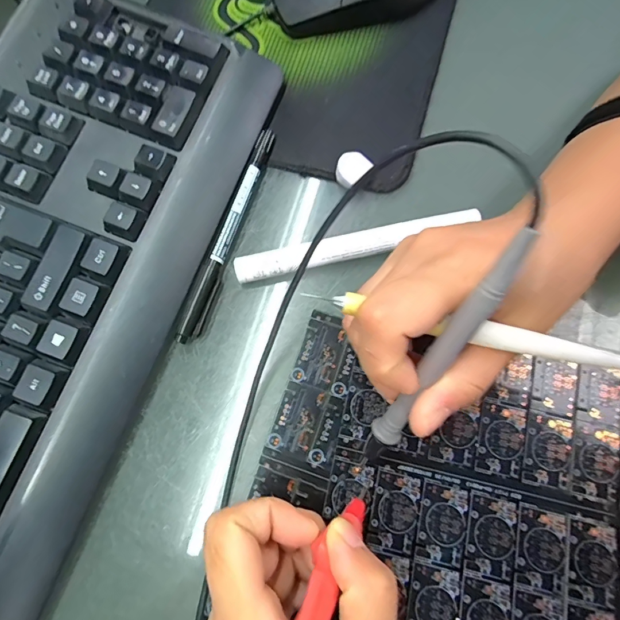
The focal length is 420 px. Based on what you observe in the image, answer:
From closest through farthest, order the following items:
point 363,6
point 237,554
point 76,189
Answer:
point 237,554, point 76,189, point 363,6

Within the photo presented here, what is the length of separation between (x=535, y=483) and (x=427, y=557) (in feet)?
0.220

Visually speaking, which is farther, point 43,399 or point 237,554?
point 43,399

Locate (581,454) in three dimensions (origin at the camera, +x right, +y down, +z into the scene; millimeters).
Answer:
(141, 75, 221)

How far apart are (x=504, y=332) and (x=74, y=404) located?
20.9 centimetres

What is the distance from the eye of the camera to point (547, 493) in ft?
0.709

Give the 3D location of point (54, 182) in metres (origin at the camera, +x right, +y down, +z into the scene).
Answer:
(-0.144, -0.072, 0.239)

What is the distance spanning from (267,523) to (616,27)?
42.1 cm

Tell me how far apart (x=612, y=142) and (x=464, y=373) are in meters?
0.142

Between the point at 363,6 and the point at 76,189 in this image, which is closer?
the point at 76,189

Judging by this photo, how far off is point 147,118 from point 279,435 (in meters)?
0.195

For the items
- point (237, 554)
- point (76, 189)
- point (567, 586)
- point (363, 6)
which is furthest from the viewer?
point (363, 6)

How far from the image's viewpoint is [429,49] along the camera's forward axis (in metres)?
0.285

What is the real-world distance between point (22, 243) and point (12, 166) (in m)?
0.045

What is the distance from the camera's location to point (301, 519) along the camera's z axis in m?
0.177

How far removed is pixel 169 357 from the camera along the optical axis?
247 millimetres

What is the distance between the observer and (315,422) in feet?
0.758

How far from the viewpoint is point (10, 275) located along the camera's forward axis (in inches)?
8.78

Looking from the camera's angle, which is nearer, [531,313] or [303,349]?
[531,313]

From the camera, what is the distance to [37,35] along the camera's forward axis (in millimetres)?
259

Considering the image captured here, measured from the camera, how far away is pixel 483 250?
161mm

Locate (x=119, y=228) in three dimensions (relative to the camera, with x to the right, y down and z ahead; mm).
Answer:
(-105, -45, 233)

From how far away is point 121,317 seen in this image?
0.230 m
